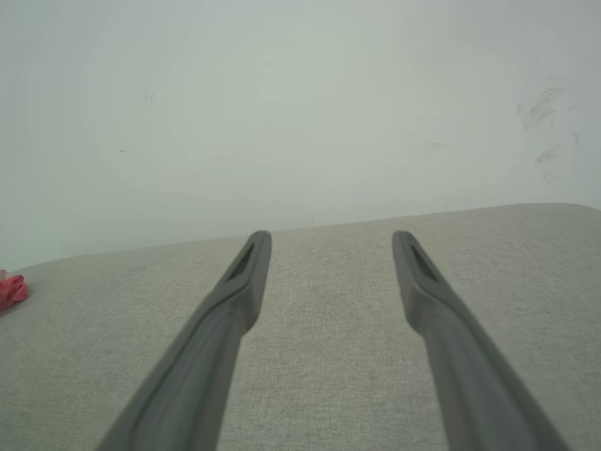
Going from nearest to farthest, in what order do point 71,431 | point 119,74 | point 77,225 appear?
point 71,431 → point 119,74 → point 77,225

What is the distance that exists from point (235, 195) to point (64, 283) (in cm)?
33.4

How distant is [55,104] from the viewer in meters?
0.671

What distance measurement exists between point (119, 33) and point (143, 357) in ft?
1.932

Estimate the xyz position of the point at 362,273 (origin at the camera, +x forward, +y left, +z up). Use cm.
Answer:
(35.2, -7.3, -5.6)

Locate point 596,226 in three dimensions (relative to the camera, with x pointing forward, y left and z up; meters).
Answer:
(0.352, -0.382, -0.002)

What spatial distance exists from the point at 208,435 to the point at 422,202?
24.95 inches

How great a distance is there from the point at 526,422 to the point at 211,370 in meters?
0.061

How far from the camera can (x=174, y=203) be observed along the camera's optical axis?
0.730 m

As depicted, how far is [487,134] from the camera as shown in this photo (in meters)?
0.545

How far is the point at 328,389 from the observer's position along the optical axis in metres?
0.237

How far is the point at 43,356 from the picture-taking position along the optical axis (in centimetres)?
34.6

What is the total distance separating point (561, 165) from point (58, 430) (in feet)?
2.680

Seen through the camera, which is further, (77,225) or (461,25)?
(77,225)

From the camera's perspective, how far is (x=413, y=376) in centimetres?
23.0

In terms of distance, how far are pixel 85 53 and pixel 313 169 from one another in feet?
1.627

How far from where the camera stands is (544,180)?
22.07 inches

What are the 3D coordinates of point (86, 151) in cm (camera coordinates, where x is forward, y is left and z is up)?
(70.9, 47.4, 16.3)

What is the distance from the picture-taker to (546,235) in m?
0.352

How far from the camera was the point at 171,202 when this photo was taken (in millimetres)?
730

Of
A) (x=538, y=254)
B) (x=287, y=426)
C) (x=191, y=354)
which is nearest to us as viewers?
(x=191, y=354)

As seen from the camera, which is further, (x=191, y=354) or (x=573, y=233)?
(x=573, y=233)

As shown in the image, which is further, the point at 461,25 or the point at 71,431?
the point at 461,25
